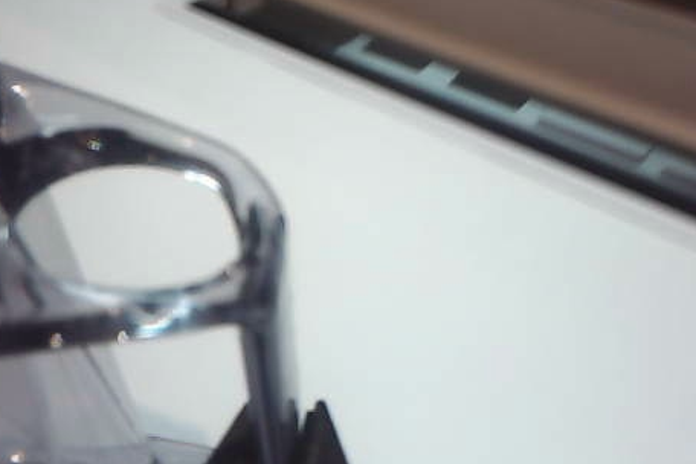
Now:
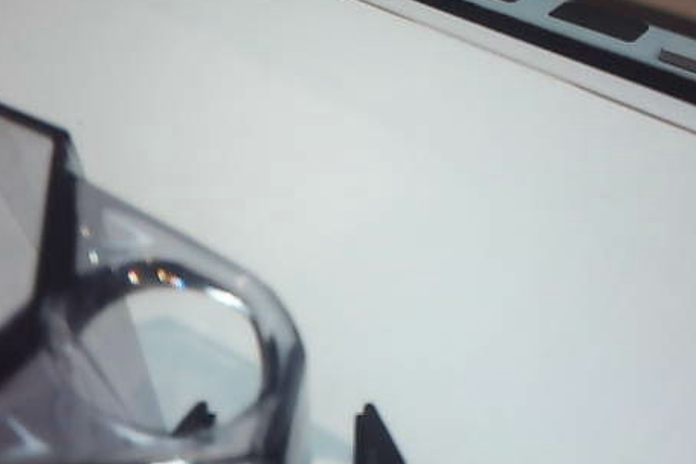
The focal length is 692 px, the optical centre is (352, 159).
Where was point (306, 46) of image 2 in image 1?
[255, 107]
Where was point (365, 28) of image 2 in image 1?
[305, 93]
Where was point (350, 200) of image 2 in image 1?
[302, 233]
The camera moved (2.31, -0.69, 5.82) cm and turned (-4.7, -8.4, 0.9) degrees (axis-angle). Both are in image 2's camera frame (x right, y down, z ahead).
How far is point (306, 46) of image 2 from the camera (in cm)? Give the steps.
Same point in image 1: (255, 107)
Lens distortion: small
Without the rotation = (255, 107) rotated by (4.7, 8.4, -0.9) degrees = (355, 51)
Parallax in x = 355 − 306 = 49 px
Pixels from centre = 355 − 352 = 3 px
Depth = (focal length × move right − pixels from centre × move ahead) / parallax = (692 × 2.31 − 3 × 5.82) / 49 = (1598.52 − 17.46) / 49 = 1581.06 / 49 = 32.3 cm
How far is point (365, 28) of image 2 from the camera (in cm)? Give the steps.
Same point in image 1: (305, 93)
Lens distortion: small
Without the rotation = (305, 93) rotated by (4.7, 8.4, -0.9) degrees = (405, 35)
Parallax in x = 405 − 365 = 40 px
Pixels from centre = 405 − 352 = 53 px
Depth = (focal length × move right − pixels from centre × move ahead) / parallax = (692 × 2.31 − 53 × 5.82) / 40 = (1598.52 − 308.46) / 40 = 1290.06 / 40 = 32.3 cm
